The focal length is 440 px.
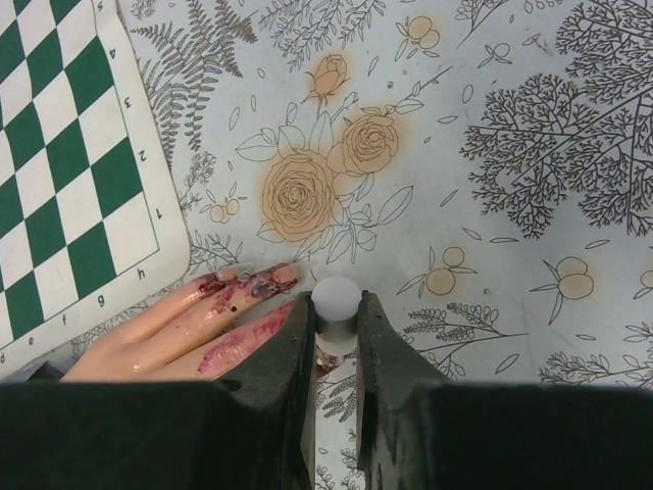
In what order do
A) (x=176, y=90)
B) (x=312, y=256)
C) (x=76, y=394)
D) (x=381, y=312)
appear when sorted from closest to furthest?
(x=76, y=394) → (x=381, y=312) → (x=312, y=256) → (x=176, y=90)

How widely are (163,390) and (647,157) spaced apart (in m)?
0.168

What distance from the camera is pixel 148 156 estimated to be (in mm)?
255

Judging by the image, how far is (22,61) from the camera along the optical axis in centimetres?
32.2

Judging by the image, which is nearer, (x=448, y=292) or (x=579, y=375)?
(x=579, y=375)

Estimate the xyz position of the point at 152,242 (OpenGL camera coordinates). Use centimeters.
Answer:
(-9.7, 0.1, -24.8)

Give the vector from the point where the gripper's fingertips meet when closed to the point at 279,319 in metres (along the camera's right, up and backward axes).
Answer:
(-0.023, -0.011, -0.035)

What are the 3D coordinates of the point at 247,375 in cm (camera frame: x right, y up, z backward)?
(-1.4, -2.4, -8.0)

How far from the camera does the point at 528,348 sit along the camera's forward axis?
15.7 cm

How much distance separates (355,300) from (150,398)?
0.340 feet

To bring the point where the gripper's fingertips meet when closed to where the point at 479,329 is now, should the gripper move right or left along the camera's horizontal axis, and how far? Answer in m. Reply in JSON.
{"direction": "right", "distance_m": 0.054}

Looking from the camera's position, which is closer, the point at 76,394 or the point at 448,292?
the point at 76,394

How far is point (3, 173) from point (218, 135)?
0.657ft

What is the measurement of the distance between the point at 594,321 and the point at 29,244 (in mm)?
334

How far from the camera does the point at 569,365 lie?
5.90 inches

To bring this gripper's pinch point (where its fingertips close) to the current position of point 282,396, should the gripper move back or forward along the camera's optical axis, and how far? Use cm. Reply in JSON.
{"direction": "back", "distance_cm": 8.4}

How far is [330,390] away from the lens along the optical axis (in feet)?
0.630

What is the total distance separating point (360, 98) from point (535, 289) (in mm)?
108

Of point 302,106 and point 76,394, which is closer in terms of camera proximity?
point 76,394

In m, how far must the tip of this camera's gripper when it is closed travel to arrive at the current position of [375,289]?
0.041

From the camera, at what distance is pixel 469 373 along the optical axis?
0.543 feet

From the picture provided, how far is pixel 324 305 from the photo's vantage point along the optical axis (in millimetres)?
134

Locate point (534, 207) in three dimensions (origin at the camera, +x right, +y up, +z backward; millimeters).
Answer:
(76, 14, -159)

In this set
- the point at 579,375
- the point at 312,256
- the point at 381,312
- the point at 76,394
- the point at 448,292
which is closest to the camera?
the point at 76,394

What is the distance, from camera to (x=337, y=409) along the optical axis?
0.623 feet

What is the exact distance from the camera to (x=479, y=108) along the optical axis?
0.562 ft

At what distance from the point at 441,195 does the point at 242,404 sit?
0.488 ft
